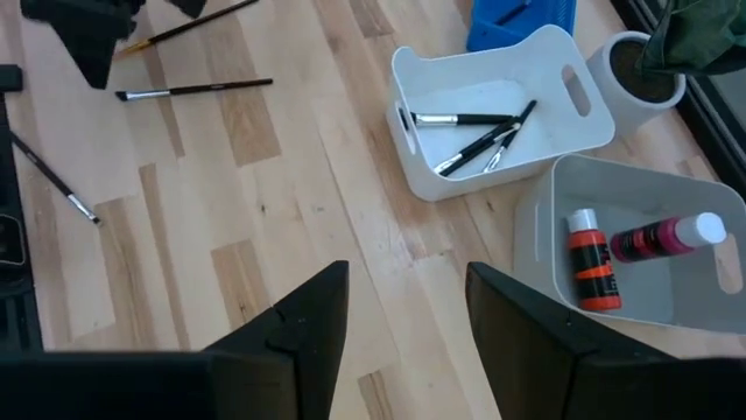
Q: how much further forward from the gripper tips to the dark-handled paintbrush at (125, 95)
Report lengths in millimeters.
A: 298
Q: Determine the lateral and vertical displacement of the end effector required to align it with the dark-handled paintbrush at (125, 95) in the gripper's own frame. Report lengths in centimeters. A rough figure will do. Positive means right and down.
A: [-26, -3]
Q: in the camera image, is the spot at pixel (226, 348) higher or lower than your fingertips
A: lower
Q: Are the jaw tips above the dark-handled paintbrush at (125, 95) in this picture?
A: no
